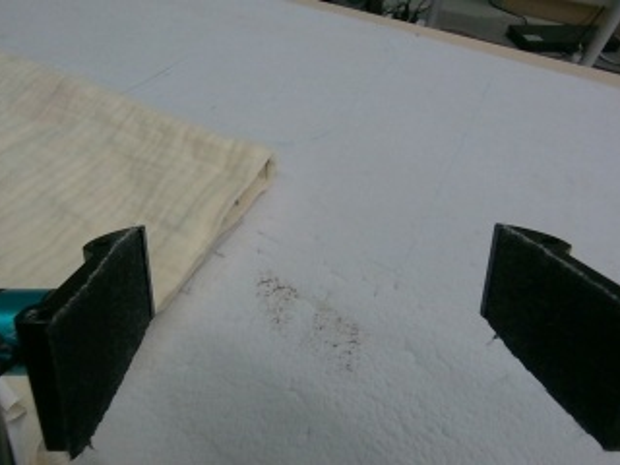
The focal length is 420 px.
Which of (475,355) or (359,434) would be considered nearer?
(359,434)

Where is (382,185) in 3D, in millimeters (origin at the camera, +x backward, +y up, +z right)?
(-230, 25, 38)

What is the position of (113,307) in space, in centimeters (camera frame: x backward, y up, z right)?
(-8.0, -1.5, -3.9)

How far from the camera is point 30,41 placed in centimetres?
31.2

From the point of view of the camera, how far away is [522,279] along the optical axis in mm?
89

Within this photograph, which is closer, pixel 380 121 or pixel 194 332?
pixel 194 332

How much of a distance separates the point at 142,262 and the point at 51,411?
4.1cm

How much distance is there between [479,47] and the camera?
362 mm

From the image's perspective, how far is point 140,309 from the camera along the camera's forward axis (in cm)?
9.4

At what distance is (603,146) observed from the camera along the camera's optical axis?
27.3 centimetres

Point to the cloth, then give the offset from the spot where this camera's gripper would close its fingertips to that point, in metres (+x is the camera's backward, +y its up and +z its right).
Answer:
(8,183), offset (-0.093, 0.032, -0.156)

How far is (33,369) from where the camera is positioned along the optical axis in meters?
0.059

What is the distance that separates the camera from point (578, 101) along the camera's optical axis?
309 millimetres

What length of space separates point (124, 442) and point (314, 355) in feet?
0.233

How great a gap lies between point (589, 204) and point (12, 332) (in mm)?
260

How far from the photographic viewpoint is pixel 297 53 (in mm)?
327

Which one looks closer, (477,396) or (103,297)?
(103,297)

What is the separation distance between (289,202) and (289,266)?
1.60 inches
